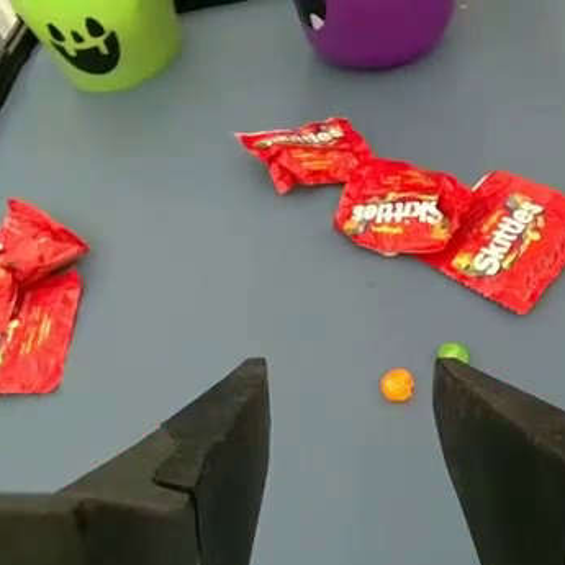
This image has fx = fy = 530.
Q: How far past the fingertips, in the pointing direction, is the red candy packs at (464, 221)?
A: Approx. 0.206 meters.
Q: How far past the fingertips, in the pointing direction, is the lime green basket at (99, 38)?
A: Approx. 0.375 meters.
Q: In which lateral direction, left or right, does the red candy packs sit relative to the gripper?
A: Right.
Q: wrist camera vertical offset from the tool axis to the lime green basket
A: Up 0.109 meters.
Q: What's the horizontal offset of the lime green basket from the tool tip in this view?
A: Left 0.177 meters.
